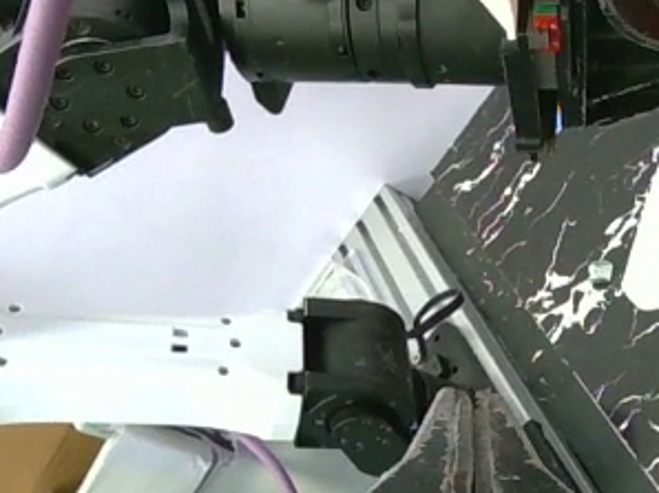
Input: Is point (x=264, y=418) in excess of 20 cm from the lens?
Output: yep
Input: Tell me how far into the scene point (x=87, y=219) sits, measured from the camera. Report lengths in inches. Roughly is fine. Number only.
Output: 31
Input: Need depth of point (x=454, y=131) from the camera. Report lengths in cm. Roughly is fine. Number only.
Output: 79
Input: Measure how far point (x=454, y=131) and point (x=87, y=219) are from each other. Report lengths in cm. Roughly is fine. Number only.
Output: 33
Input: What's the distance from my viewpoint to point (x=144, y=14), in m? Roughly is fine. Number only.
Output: 0.32
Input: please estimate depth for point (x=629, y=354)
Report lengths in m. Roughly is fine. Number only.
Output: 0.49
